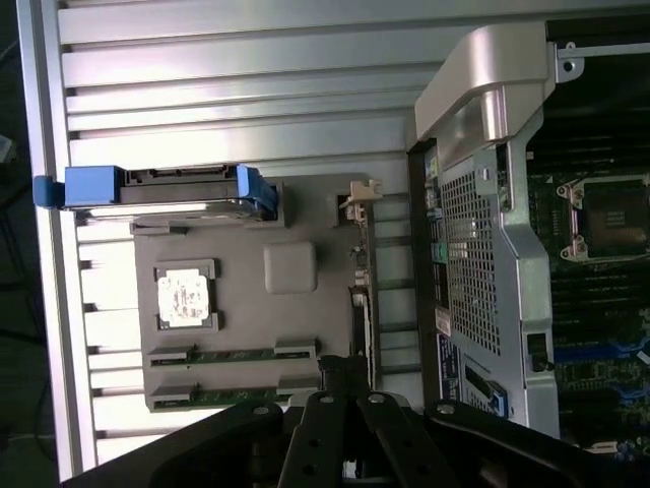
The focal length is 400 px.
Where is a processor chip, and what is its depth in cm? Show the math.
Location: (184, 297)
Opposite edges: (183, 269), (183, 326)
Size in the image = 326 − 269 = 57 px
True size ≈ 5.0 cm
Distance = focal length × true size / size in the image = 400 × 5.0 / 57 = 35.1 cm
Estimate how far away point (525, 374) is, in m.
0.203
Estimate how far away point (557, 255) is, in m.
0.352
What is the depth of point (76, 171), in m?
0.208
